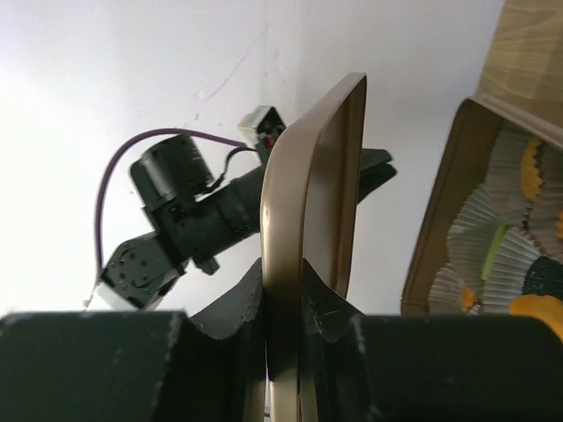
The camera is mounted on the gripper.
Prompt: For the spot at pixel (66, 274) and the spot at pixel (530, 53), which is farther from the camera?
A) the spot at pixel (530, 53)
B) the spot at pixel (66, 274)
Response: B) the spot at pixel (66, 274)

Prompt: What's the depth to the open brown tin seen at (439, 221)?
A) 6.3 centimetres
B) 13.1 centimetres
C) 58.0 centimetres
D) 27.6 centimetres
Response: D) 27.6 centimetres

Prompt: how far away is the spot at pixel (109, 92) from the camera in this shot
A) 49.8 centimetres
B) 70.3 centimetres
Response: A) 49.8 centimetres

